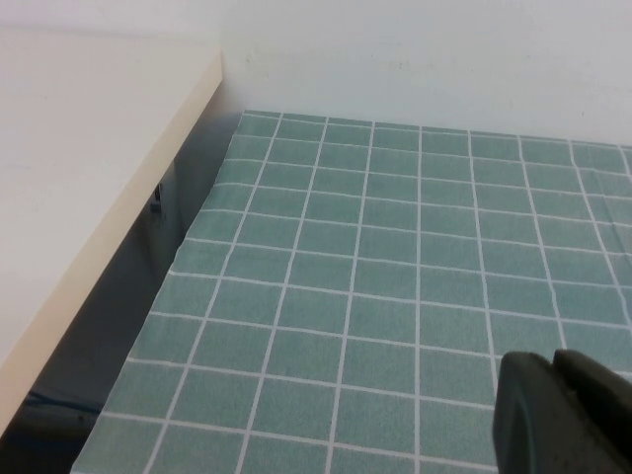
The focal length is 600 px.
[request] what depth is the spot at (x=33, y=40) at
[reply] About 58.6 cm
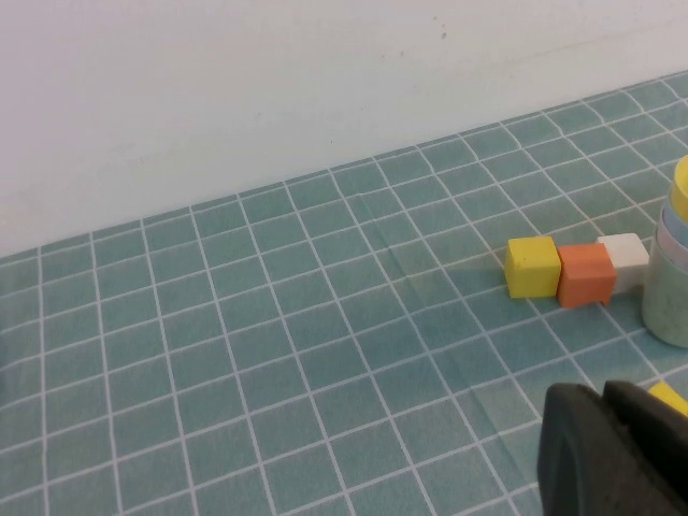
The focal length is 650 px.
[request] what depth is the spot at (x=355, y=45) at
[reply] About 60.2 cm
